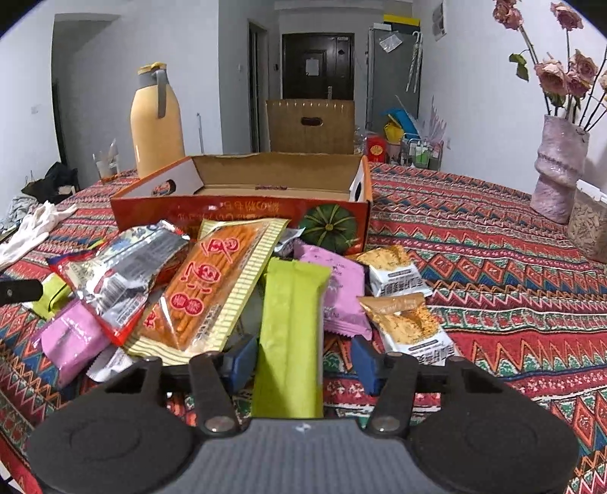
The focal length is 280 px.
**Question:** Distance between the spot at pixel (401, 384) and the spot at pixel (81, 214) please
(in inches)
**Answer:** Around 26.2 inches

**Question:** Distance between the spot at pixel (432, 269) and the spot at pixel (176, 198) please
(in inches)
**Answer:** Around 11.5 inches

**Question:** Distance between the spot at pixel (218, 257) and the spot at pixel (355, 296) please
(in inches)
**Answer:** Around 4.5 inches

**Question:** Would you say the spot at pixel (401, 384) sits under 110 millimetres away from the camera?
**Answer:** Yes

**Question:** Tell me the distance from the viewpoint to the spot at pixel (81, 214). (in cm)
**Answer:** Around 46.4 centimetres

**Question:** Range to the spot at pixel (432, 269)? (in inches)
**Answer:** Around 11.4 inches

